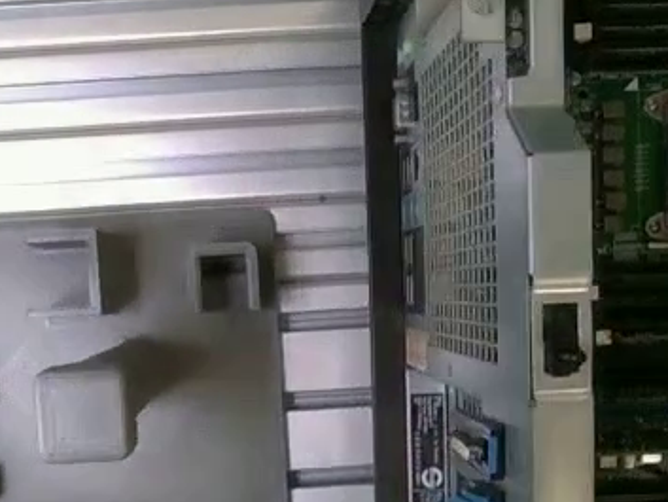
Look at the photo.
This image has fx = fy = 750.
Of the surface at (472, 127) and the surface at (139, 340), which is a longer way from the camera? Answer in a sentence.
My answer is the surface at (139, 340).
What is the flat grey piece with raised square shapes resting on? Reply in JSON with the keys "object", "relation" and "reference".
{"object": "flat grey piece with raised square shapes", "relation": "on", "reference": "ridged silver metal surface"}
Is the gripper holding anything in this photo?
No gripper fingers can be seen, and nothing appears to be held.
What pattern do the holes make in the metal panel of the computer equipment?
The holes form a regular grid, like a mesh.
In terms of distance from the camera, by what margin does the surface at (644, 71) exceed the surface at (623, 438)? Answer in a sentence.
I'd say 6.4 cm.
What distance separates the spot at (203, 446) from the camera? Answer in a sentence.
The spot at (203, 446) sits about 35.2 cm away.
